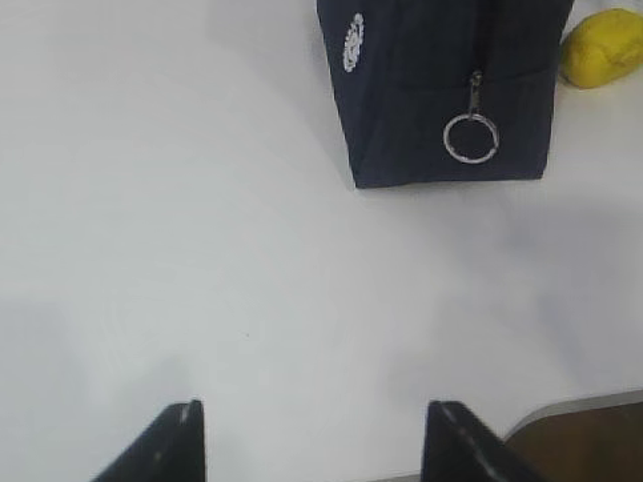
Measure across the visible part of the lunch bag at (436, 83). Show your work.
Physical size ≈ 13.0 cm
Edge pixels: (332, 83), (555, 83)
Size in pixels = 555 - 332 = 223 px
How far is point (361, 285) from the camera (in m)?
0.366
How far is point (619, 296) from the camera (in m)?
0.361
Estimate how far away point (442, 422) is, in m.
0.106
